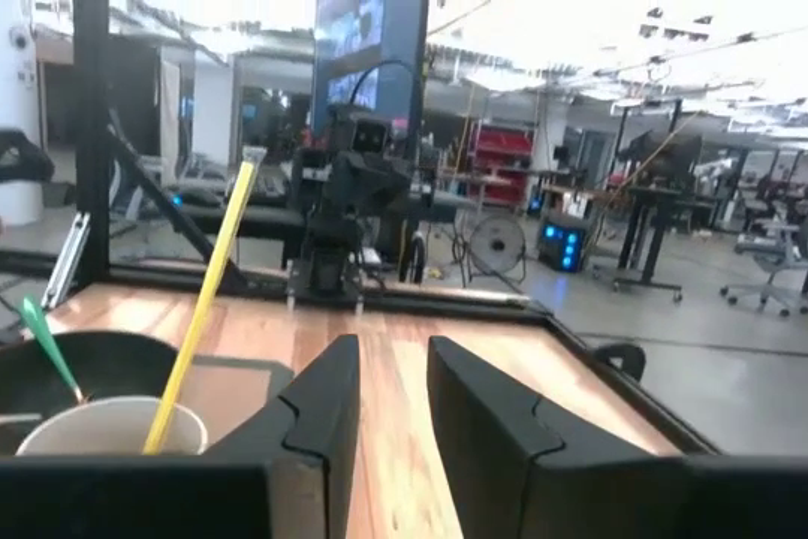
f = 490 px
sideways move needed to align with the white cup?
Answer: 14.3cm to the left
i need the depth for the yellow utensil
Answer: 27.7cm
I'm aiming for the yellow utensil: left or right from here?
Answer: Left
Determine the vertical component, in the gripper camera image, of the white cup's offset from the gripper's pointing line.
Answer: 11.2cm down
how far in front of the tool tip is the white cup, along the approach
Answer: 11.6cm
